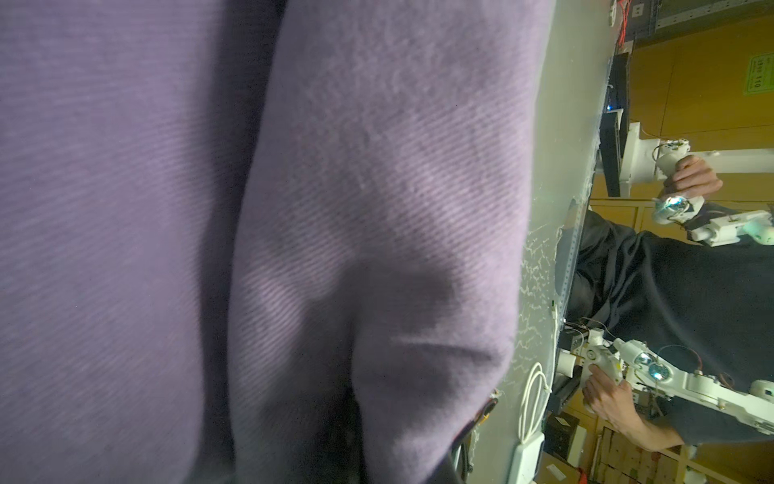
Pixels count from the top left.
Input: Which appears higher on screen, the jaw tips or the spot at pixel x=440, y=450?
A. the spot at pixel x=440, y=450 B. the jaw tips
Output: B. the jaw tips
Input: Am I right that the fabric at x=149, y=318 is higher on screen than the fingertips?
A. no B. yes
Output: B. yes
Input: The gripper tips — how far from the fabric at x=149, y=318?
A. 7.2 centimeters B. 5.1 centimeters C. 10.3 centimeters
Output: A. 7.2 centimeters
